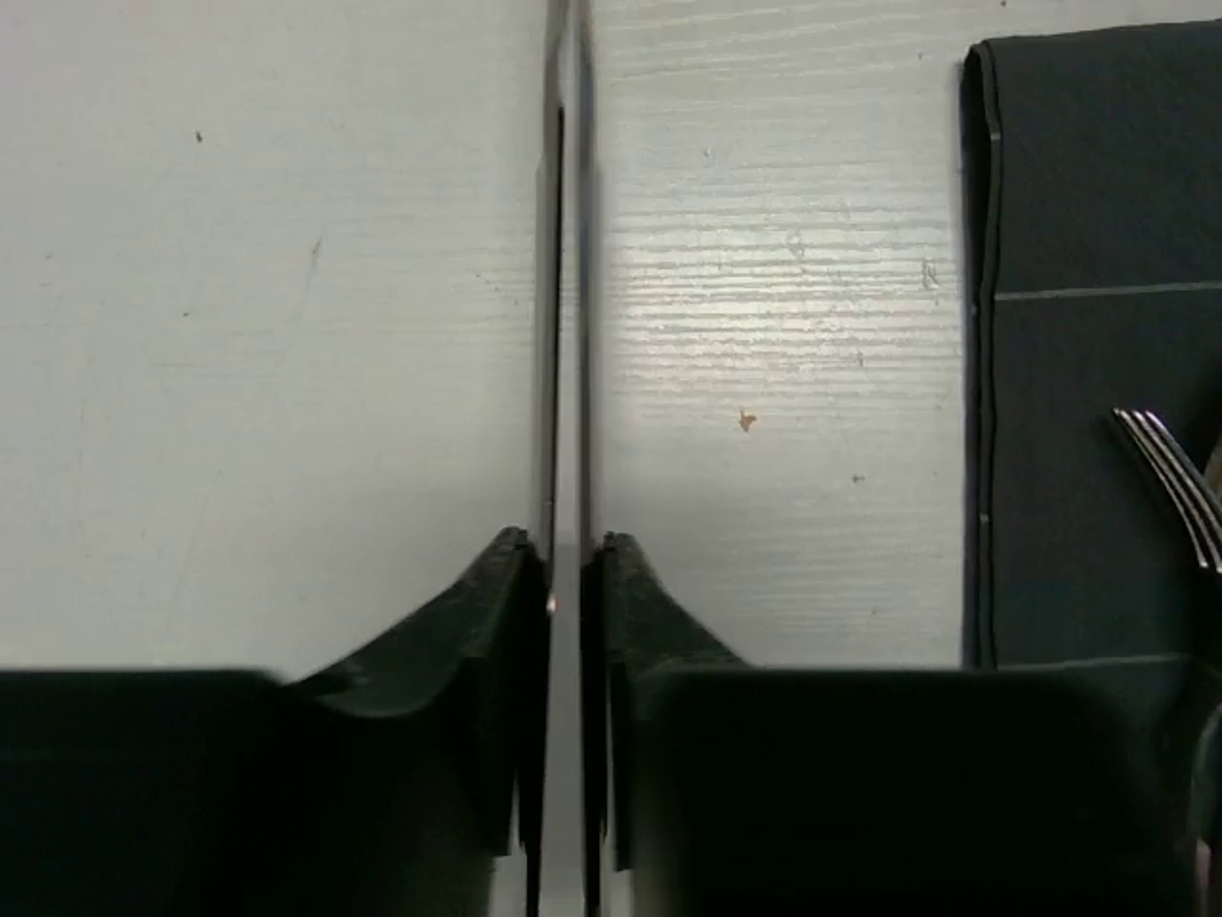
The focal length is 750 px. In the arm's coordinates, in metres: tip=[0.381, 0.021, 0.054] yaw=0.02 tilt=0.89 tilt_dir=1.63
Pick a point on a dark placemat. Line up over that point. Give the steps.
Dark placemat: pixel (1093, 132)
Going straight down, the gripper lands at: (584, 532)
Error right in the image: about 0.118 m
Error up in the image: about 0.093 m
Image right, in the arm's axes = (cos(yaw), sin(yaw)) = (cos(0.02), sin(0.02)) = (1.000, 0.020)
Image up, in the arm's axes = (-sin(yaw), cos(yaw)) = (-0.020, 1.000)
Move = error right * image right + error up * image up = 0.118 * (1.000, 0.020) + 0.093 * (-0.020, 1.000) = (0.116, 0.095) m
New position = tip + move = (0.381, 0.021) + (0.116, 0.095) = (0.497, 0.116) m
Length of the move = sqrt(0.116^2 + 0.095^2) = 0.150 m
Lined up before moving (within 0.02 m)? 0.150 >= 0.02, so no
